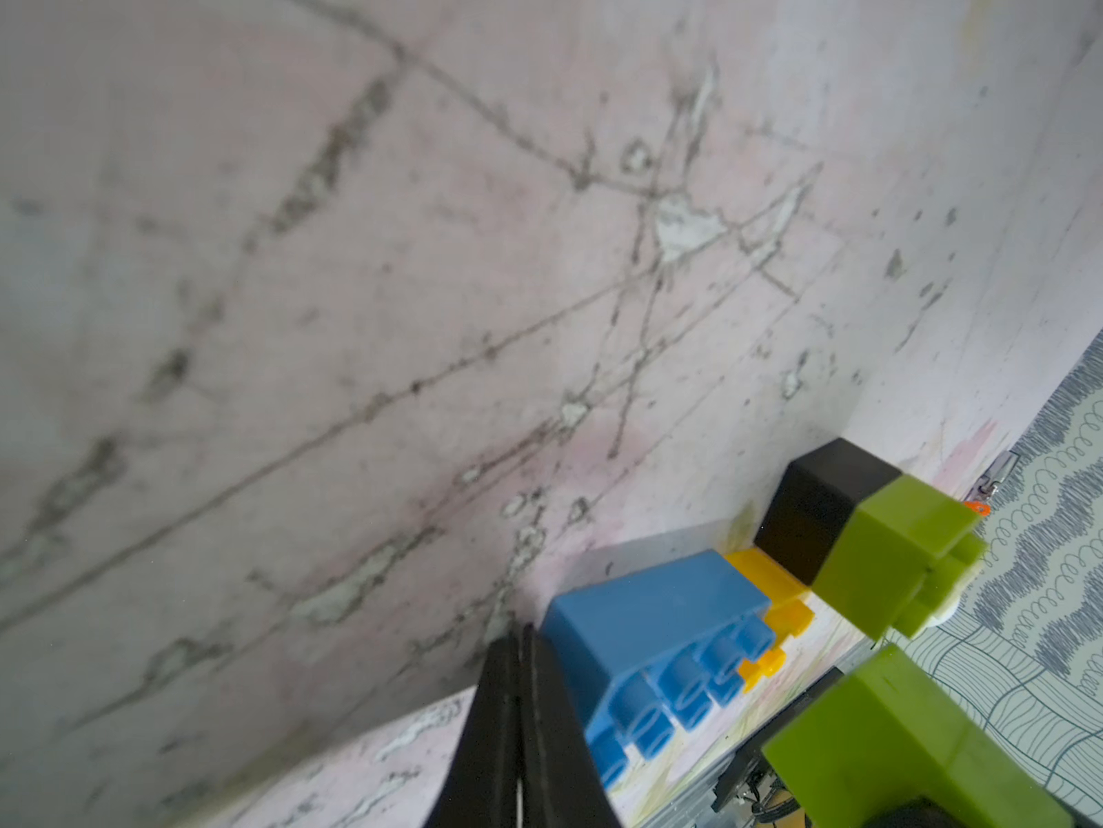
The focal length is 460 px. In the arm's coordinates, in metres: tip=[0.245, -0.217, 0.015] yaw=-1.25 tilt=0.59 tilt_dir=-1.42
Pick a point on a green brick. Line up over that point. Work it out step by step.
Green brick: at (885, 743)
Going straight down, the gripper lands at: (511, 653)
Gap right in the image ~ 0.058 m
Gap up in the image ~ -0.011 m
Image right, in the arm's axes = (cos(yaw), sin(yaw)) = (cos(-1.25), sin(-1.25)) = (0.315, -0.949)
Image up, in the arm's axes = (-sin(yaw), cos(yaw)) = (0.949, 0.315)
Move = gap right * image right + gap up * image up = 0.058 * (0.315, -0.949) + (-0.011) * (0.949, 0.315) = (0.008, -0.059) m
Goal = tip + move = (0.245, -0.217) + (0.008, -0.059) = (0.253, -0.276) m
Distance to move = sqrt(0.008**2 + (-0.059)**2) = 0.060 m
Lined up before moving (within 0.02 m)? 0.060 >= 0.02, so no
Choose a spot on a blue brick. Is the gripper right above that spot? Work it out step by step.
Blue brick: at (651, 636)
Going straight down, the gripper lands at: (511, 653)
Gap right in the image ~ 0.023 m
Gap up in the image ~ 0.006 m
Image right, in the arm's axes = (cos(yaw), sin(yaw)) = (cos(-1.25), sin(-1.25)) = (0.315, -0.949)
Image up, in the arm's axes = (-sin(yaw), cos(yaw)) = (0.949, 0.315)
Move = gap right * image right + gap up * image up = 0.023 * (0.315, -0.949) + 0.006 * (0.949, 0.315) = (0.013, -0.020) m
Goal = tip + move = (0.245, -0.217) + (0.013, -0.020) = (0.258, -0.237) m
Distance to move = sqrt(0.013**2 + (-0.020)**2) = 0.024 m
Lined up (within 0.02 m)? 0.024 >= 0.02, so no
